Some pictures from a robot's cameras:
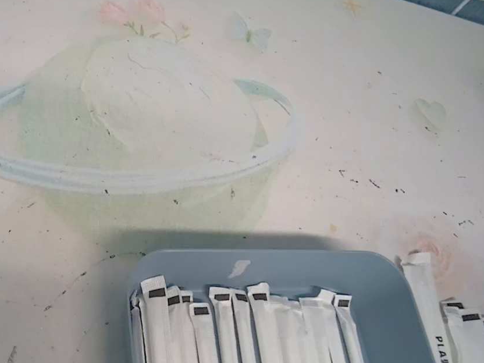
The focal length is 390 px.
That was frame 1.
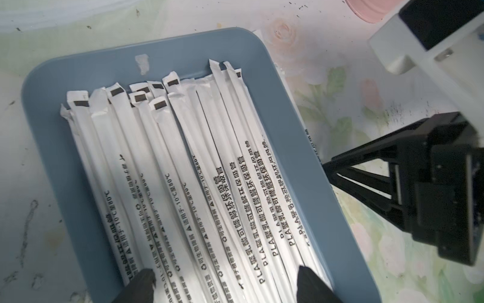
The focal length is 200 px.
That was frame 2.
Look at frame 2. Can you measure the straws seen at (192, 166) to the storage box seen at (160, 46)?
93 mm
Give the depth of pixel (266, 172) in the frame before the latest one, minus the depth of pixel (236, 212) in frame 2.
158 mm
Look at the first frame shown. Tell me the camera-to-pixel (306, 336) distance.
264 mm
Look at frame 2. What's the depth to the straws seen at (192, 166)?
173 mm
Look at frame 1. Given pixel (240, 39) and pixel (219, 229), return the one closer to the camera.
Pixel (219, 229)
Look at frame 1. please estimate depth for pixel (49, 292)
207 mm
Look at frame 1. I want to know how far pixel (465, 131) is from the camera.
480 mm
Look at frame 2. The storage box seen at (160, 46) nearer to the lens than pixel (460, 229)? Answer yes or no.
No
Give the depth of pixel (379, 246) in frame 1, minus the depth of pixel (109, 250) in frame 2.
213 mm
